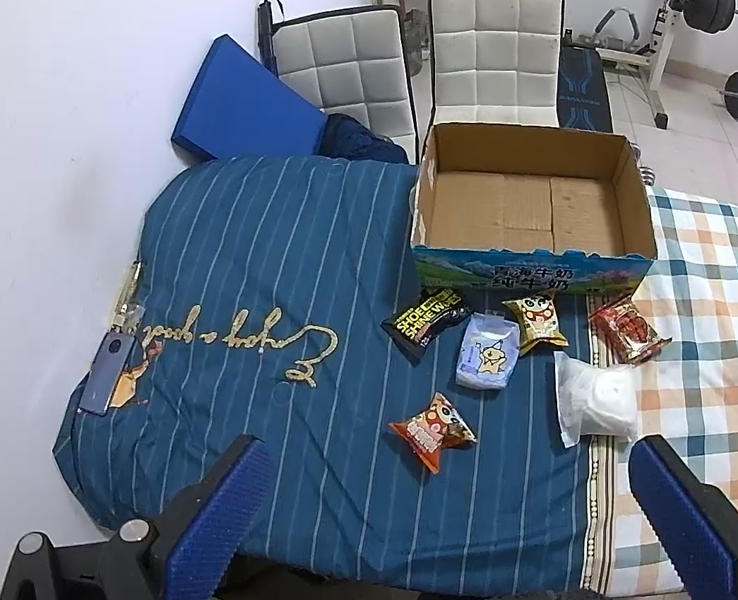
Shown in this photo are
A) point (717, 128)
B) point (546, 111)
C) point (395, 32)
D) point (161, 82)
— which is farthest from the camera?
point (717, 128)

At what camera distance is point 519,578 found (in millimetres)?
449

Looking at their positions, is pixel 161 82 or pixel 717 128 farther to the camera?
pixel 717 128

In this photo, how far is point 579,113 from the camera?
1.58 m

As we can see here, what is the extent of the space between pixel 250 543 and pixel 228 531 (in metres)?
0.54

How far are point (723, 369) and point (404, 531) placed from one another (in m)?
0.54

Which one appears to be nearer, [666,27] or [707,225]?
[707,225]

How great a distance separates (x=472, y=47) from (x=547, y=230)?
2.725 feet

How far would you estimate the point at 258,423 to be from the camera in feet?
2.01

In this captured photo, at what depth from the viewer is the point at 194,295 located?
2.398 ft

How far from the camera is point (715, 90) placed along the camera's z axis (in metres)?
1.77

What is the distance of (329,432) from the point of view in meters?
0.58

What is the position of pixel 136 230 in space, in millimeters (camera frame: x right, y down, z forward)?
(-493, -143, 805)

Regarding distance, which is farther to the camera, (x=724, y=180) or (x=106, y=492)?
(x=724, y=180)

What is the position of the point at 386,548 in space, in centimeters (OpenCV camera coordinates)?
(1.1, 32.4, 49.9)

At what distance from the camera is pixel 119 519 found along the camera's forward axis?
58.1 centimetres

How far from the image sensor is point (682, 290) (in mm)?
563

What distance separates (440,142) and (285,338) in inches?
16.56

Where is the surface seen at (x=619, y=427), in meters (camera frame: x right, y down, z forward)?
(0.321, 0.169, 0.477)

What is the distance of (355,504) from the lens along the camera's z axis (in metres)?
0.53

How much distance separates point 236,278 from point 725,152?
2.28 meters

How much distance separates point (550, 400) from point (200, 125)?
2.947 ft

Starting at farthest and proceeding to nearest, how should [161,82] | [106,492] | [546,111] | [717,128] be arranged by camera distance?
[717,128] → [546,111] → [161,82] → [106,492]
